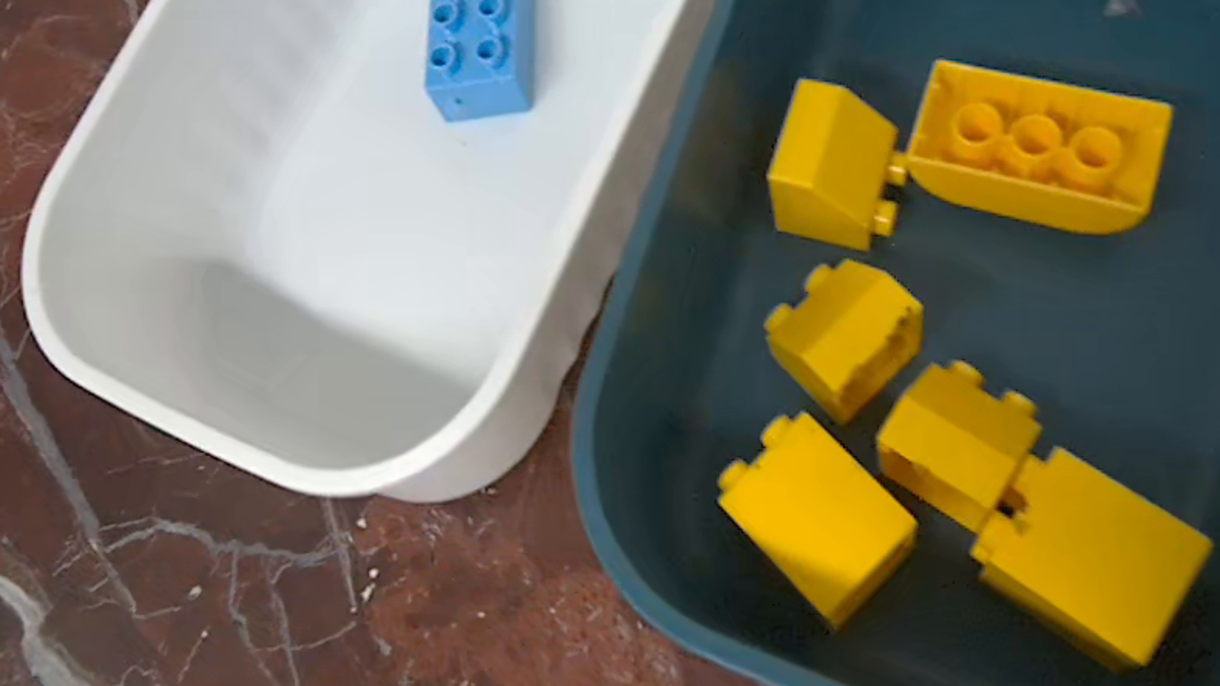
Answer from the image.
Q: distance between the eight-stud blue brick seen at (484,30) and the stray yellow lego seen at (803,501) (cm)? Number only.
=> 18.4
The stray yellow lego seen at (803,501) — how wide is it in reality (cm)? Number only.
=> 4.2
Which object, the stray yellow lego seen at (803,501) or the eight-stud blue brick seen at (484,30), has more distance to the camera?
=> eight-stud blue brick
